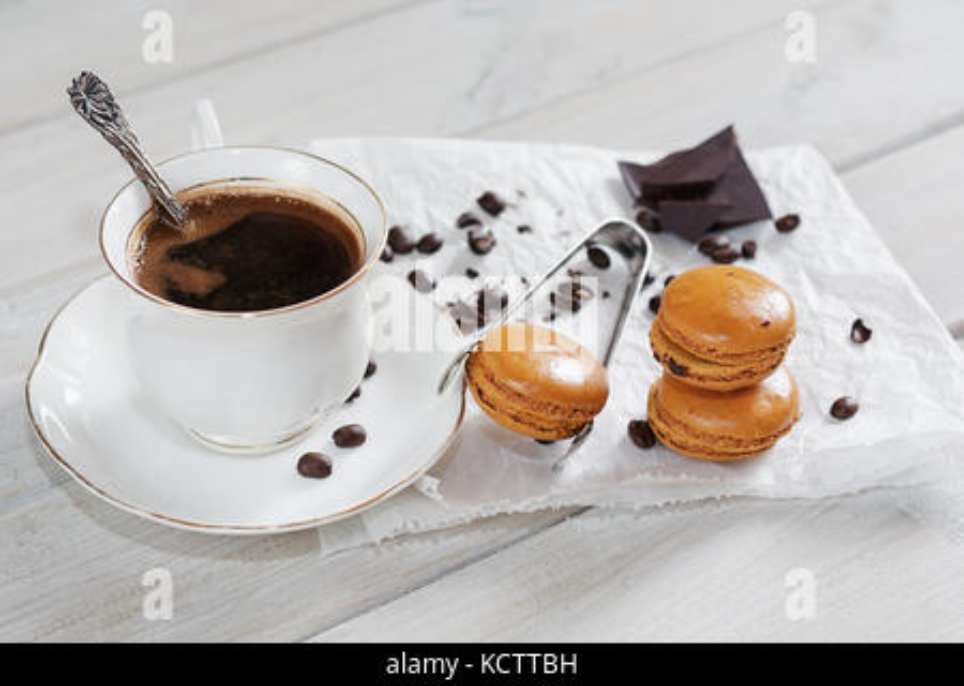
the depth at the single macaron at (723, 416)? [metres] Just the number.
0.542
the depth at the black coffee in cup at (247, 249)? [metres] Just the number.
0.538
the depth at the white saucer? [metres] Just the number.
0.531
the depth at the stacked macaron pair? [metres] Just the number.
0.531
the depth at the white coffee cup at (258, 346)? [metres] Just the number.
0.509
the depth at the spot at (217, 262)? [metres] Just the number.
0.531
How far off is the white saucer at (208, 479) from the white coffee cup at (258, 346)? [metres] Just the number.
0.050
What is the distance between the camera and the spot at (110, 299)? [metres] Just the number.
0.576
